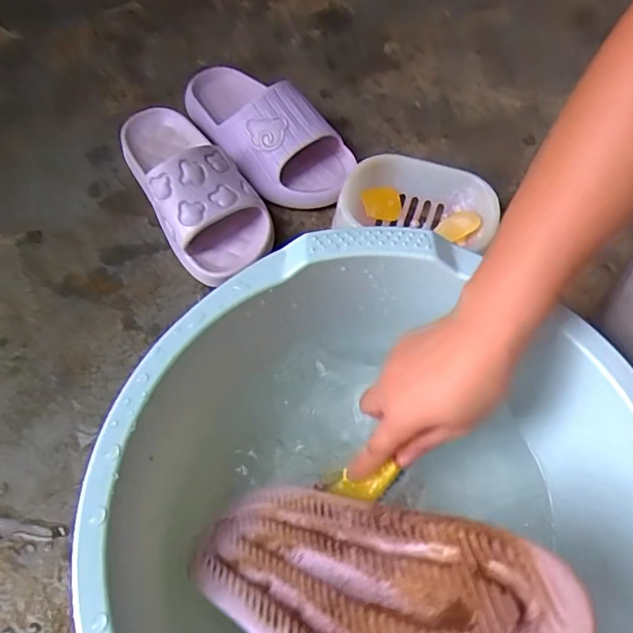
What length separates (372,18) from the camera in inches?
29.64

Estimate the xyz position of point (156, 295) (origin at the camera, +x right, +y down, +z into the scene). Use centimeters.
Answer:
(-16.2, -2.1, 54.5)

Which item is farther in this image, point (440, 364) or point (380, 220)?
point (380, 220)

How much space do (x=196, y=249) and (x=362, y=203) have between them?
175 mm

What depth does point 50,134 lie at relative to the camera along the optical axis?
0.692 meters

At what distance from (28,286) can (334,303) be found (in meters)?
0.339

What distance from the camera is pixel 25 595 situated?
420 mm

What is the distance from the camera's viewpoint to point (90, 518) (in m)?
0.305

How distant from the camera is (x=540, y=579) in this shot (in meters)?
0.258

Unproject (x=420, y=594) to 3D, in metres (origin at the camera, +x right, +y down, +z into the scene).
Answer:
(0.053, 0.142, 0.275)

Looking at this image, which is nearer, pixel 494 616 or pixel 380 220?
pixel 494 616

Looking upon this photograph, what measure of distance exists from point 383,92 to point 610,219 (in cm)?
43.7

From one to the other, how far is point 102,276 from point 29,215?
12.3cm

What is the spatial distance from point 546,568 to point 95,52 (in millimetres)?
789

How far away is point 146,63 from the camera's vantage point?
710 mm

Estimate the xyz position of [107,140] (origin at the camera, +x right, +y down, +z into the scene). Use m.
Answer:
(-0.256, -0.216, 0.659)

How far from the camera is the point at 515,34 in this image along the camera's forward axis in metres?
0.775

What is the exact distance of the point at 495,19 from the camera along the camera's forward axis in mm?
792

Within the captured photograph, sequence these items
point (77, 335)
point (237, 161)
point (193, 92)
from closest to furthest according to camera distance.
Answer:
point (77, 335), point (237, 161), point (193, 92)

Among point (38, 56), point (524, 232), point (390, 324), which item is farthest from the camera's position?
point (38, 56)

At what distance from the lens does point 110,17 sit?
0.749m

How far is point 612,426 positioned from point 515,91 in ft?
1.661
